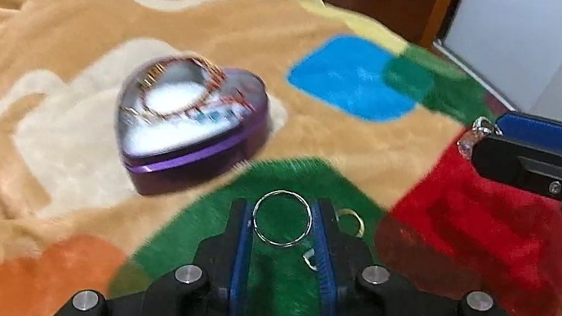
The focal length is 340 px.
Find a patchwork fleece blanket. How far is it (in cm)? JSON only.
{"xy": [11, 202], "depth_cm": 17.1}
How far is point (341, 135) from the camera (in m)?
0.227
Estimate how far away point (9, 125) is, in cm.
20.9
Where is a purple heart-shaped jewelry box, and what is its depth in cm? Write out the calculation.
Position in the image: (191, 119)
Edge pixels: (117, 135), (268, 105)
Apparent span = sqrt((268 - 117)^2 + (135 - 105)^2) = 154 px
Physical span: about 9.3 cm
Depth = focal length * physical span / apparent span = 340 * 9.3 / 154 = 20.5 cm
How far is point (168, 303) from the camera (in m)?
0.068
